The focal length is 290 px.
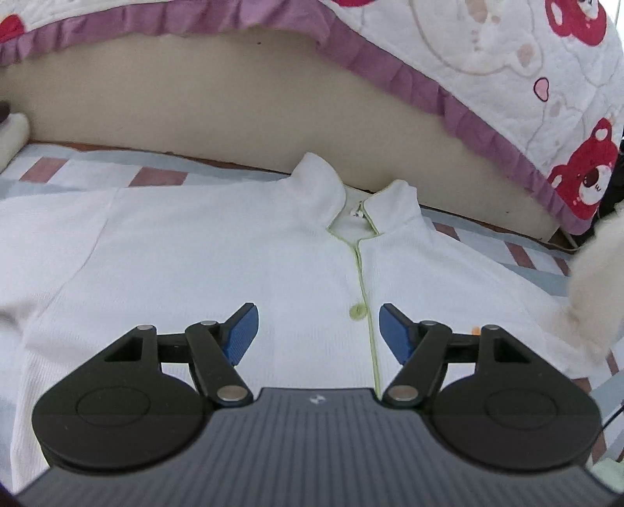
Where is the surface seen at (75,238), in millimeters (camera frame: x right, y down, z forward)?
(-280, -20, 257)

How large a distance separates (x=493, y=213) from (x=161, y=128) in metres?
0.581

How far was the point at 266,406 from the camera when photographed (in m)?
0.058

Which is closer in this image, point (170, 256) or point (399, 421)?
point (399, 421)

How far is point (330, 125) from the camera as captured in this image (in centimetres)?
37.2

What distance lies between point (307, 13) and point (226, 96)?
5.95 inches

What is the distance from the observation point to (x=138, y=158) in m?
0.383

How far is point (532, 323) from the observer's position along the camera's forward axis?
322 mm

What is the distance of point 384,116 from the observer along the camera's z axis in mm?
361

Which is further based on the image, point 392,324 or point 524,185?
point 524,185

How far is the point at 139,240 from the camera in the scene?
290 mm

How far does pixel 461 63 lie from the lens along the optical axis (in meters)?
0.301

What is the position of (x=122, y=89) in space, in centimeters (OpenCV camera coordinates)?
(-27.4, -23.5, 30.0)

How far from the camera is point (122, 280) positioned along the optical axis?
9.75 inches

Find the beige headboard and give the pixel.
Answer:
(195, 101)

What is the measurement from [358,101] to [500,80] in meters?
0.223

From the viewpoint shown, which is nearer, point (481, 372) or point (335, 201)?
point (481, 372)

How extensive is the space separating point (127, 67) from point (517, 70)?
558 mm
